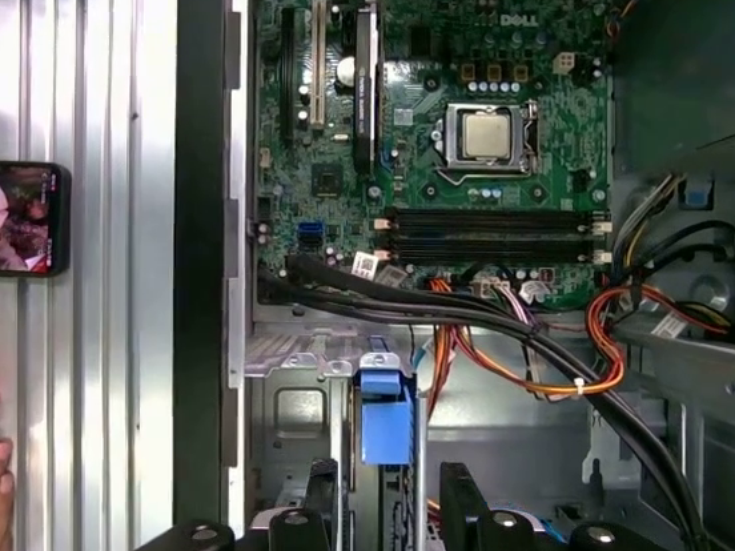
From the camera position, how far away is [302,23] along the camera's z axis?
357 millimetres

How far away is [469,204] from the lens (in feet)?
1.19

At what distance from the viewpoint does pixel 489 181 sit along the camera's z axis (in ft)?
1.20

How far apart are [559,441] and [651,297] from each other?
0.413ft

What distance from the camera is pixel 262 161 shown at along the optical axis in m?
0.35

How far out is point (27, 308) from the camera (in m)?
0.37

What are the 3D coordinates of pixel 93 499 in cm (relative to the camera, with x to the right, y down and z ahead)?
(-19.7, 16.2, 37.3)

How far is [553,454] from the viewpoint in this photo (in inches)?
15.03

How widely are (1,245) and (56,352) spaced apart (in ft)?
0.27

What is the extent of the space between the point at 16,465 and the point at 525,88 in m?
0.45

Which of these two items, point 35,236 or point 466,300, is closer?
point 466,300

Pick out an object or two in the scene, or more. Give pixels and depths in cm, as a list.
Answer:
- disk [385, 417]: 22.2 cm

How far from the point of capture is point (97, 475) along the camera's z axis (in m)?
0.37

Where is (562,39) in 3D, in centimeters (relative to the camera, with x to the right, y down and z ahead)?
(13.6, -16.5, 36.6)

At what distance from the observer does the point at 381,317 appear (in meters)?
0.29

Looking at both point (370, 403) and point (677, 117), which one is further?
point (677, 117)

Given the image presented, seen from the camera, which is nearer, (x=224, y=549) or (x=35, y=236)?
(x=224, y=549)

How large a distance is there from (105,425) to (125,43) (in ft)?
0.90
